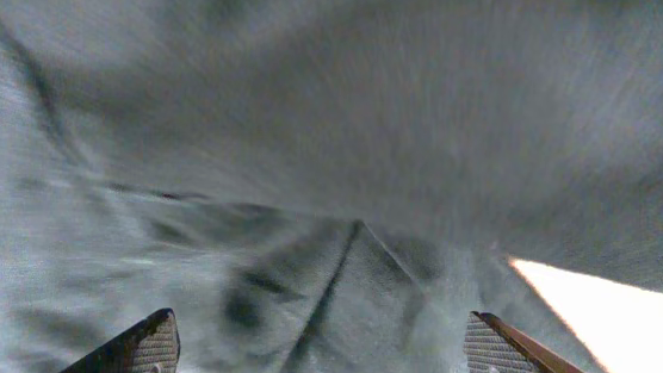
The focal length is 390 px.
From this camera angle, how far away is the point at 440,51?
0.291ft

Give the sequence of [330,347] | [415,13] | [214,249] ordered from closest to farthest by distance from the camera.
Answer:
[415,13]
[214,249]
[330,347]

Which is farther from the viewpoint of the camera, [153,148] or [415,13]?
[153,148]

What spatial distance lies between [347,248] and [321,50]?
0.063 metres

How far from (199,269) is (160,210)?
27 millimetres

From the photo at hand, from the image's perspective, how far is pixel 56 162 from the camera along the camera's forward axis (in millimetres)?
121

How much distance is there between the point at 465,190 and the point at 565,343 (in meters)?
0.073

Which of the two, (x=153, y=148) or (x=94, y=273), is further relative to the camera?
(x=94, y=273)

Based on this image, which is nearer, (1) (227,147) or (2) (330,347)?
(1) (227,147)

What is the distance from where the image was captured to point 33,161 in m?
0.122

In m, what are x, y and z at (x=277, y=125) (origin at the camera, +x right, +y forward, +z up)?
(-0.015, 0.104, 0.016)

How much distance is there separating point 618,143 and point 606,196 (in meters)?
0.015

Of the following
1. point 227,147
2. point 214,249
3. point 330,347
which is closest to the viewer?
point 227,147

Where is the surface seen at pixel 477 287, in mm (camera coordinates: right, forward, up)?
(47, 125, -33)

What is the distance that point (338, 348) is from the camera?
15.3 centimetres

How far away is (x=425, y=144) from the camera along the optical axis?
10.1 centimetres

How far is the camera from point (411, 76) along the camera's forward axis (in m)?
0.093

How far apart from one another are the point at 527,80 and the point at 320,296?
0.310 feet

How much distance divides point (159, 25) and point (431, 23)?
2.54 inches

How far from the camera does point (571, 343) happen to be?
132mm

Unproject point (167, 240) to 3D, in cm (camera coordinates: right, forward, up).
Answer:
(-5.7, 13.3, -1.9)

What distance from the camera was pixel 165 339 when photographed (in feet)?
0.280

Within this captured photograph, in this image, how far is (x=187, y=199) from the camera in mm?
122
